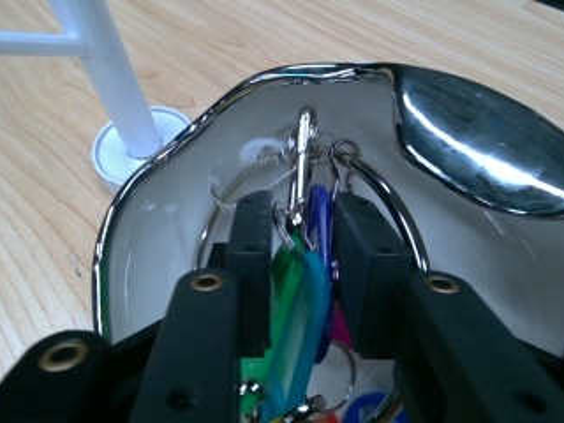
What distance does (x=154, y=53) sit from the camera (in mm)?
271

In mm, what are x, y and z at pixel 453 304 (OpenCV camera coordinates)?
(29, 16, 65)

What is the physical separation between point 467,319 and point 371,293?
1.9 centimetres

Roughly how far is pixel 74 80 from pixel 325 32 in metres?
0.18

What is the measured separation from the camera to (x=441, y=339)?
0.06 metres

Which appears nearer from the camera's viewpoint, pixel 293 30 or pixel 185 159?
pixel 185 159

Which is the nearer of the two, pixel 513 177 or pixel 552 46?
pixel 513 177

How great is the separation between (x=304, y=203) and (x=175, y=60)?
20.9 cm

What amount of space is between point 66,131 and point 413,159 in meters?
0.23

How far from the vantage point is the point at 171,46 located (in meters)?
0.28

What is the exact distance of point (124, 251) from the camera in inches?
4.21

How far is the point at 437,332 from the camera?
0.193ft

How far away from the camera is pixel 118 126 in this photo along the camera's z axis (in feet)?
0.61

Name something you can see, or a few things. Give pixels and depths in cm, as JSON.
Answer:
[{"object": "shiny metal bowl", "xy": [506, 159], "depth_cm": 6.8}, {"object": "thin white round post", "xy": [104, 71], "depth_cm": 15.8}]

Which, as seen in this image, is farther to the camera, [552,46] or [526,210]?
[552,46]

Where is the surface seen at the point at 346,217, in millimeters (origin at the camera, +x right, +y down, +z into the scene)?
(15, 1, 90)

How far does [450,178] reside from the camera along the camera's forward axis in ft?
0.23

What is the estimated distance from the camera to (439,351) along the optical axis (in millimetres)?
57
